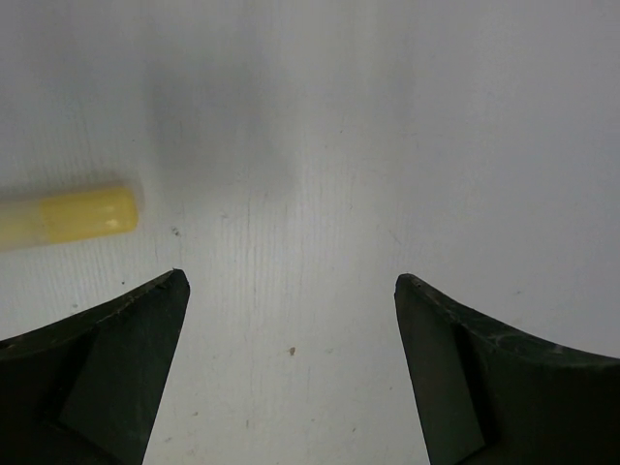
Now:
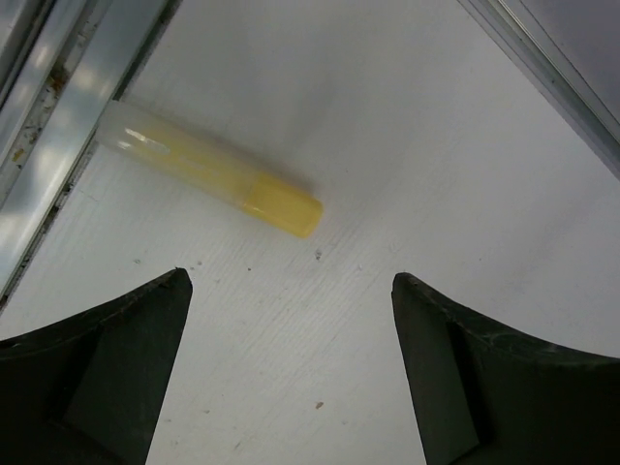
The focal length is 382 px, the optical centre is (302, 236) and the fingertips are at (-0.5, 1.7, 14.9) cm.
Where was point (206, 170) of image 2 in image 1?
out of view
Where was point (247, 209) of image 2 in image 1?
[56, 239]
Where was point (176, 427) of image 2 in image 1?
[181, 440]
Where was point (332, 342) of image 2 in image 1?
[257, 294]
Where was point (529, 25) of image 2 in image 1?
out of view
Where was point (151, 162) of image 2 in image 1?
out of view
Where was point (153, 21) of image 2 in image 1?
out of view
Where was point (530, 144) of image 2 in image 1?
out of view
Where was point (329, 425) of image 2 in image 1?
[317, 360]
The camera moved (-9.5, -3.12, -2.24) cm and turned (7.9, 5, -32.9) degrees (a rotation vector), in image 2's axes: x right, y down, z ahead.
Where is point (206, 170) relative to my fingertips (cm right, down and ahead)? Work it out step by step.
Match in image 1: out of view, so can't triangulate
Depth ≈ 18.7 cm
Right of the camera = (x - centre x) * depth / focal length = (206 - 302) * 18.7 / 382 = -4.7 cm
Down from the camera = (y - centre y) * depth / focal length = (170 - 236) * 18.7 / 382 = -3.2 cm
Offset = (right, down, depth) - fingertips = (-4.7, -3.2, 18.7) - (-0.5, 1.7, 14.9) = (-4.2, -4.9, 3.8) cm
Between the fingers? no
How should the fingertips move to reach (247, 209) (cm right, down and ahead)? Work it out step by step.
Match in image 1: (56, 239)
Lens distortion: small
With the camera's turn undone = (56, 239) rotated by (-7.9, -5, 32.9) degrees = (37, 140)
Parallax in x = 37 - 247 = -210 px
Pixels from centre = 37 - 302 = -265 px
Depth = (focal length * move right - pixels from centre * move ahead) / parallax = (382 * (-9.5) - (-265) * (-2.24)) / (-210) = (-3629 - 593.6) / (-210) = -4222.6 / (-210) = 20.1 cm
Right of the camera = (x - centre x) * depth / focal length = (247 - 302) * 20.1 / 382 = -2.9 cm
Down from the camera = (y - centre y) * depth / focal length = (209 - 236) * 20.1 / 382 = -1.4 cm
Offset = (right, down, depth) - fingertips = (-2.9, -1.4, 20.1) - (-0.5, 1.7, 14.9) = (-2.4, -3.1, 5.2) cm
Between the fingers? no
